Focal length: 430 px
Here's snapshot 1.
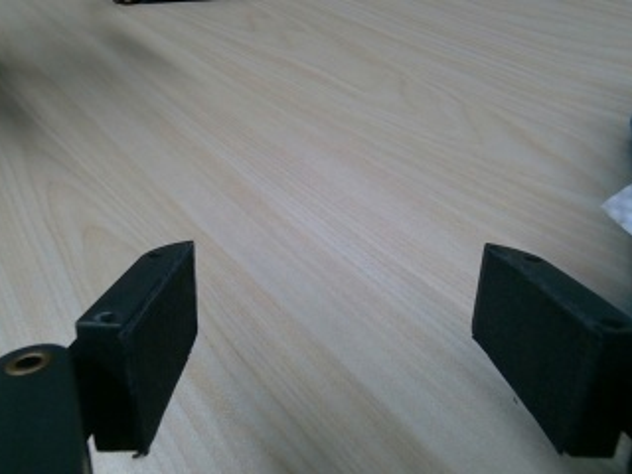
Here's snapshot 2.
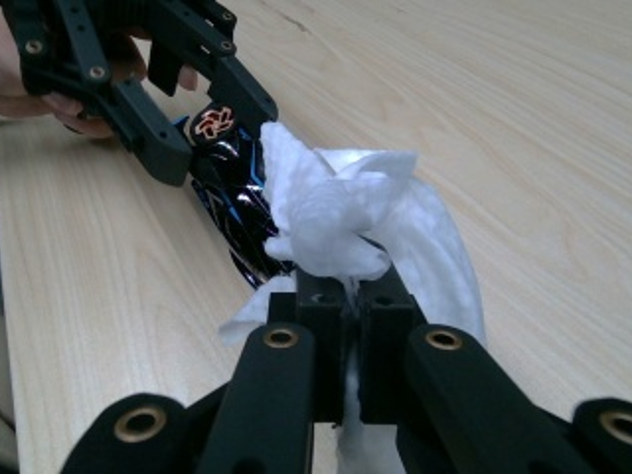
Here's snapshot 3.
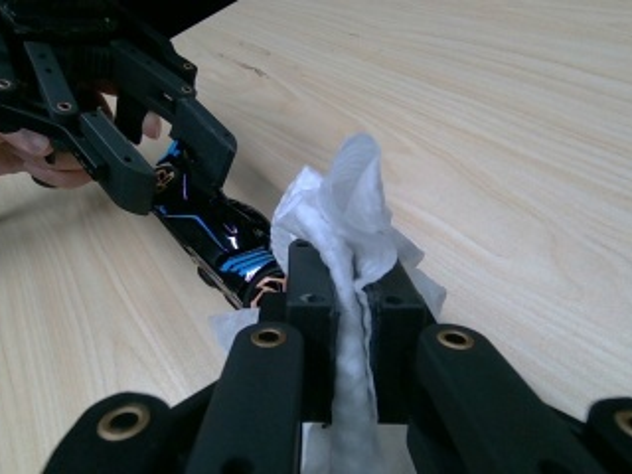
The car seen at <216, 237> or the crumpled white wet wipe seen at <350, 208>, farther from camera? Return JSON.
{"answer": "car"}
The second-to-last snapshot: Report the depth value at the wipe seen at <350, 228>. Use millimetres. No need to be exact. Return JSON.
{"answer_mm": 90}
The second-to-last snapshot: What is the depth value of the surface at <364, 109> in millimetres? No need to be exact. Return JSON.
{"answer_mm": 283}
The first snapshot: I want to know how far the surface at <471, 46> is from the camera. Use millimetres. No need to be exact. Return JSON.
{"answer_mm": 268}
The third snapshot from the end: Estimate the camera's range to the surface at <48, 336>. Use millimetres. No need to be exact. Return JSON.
{"answer_mm": 149}
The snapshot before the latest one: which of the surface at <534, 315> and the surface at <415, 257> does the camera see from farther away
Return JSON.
{"answer": "surface at <534, 315>"}
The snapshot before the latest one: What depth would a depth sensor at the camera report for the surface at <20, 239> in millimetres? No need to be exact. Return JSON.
{"answer_mm": 230}
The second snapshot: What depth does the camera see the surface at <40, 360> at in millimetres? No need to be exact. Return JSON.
{"answer_mm": 182}
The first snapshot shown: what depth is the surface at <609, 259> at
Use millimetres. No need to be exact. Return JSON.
{"answer_mm": 161}
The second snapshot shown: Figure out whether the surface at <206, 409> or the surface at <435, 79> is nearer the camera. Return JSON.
{"answer": "surface at <206, 409>"}
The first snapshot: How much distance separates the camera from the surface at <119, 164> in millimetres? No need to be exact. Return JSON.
{"answer_mm": 209}
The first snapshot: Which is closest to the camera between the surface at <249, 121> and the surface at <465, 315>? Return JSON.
{"answer": "surface at <465, 315>"}
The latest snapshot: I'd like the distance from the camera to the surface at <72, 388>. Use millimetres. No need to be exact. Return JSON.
{"answer_mm": 200}
